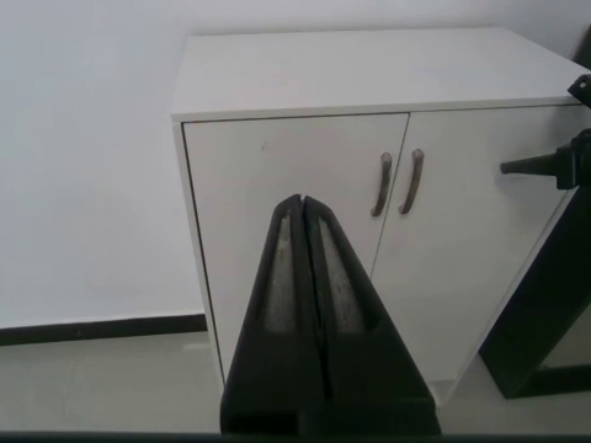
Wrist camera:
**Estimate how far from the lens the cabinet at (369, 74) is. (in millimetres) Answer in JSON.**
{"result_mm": 440}

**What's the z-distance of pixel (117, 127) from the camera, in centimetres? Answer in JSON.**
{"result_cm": 61.1}

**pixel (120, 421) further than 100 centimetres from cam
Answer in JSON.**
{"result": false}

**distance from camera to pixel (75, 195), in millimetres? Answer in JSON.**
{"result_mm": 675}

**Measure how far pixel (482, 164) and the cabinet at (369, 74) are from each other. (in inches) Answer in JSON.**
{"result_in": 6.1}

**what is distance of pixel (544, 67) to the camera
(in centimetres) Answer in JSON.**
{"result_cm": 47.7}

